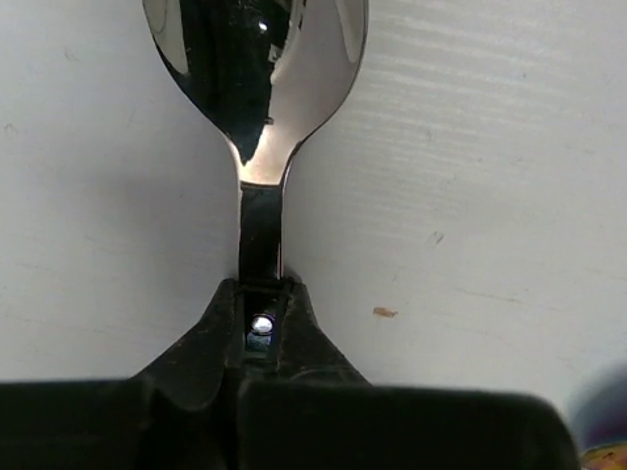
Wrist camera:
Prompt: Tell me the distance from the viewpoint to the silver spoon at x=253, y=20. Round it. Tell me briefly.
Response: Along the camera's viewing axis, the silver spoon at x=253, y=20 is 0.09 meters out.

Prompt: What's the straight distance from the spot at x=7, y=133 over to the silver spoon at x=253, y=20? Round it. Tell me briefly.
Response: The distance from the spot at x=7, y=133 to the silver spoon at x=253, y=20 is 0.07 meters.

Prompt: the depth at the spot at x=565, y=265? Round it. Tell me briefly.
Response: The estimated depth of the spot at x=565, y=265 from the camera is 0.14 meters.

